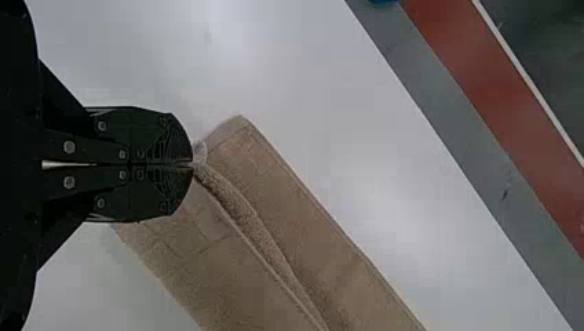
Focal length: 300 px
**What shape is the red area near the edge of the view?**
It is a long, straight strip.

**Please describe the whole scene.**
A black gripper is holding a tan towel at a fold, with the cloth lying on a plain white surface. Beyond the white surface there are grey and red strips and a dark area. A small bit of something blue shows at the top edge.

**What depth would a depth sensor at the camera report for the surface at (480, 152)?**
Seen from the camera, the surface at (480, 152) lies at a depth of 1.939 m.

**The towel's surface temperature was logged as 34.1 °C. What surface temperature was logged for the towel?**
34.1 °C

**What's the distance between the surface at (480, 152) and the towel at (357, 275)?**
The 3D distance between the surface at (480, 152) and the towel at (357, 275) comes to 1.955 m.

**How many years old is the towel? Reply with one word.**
Unknown

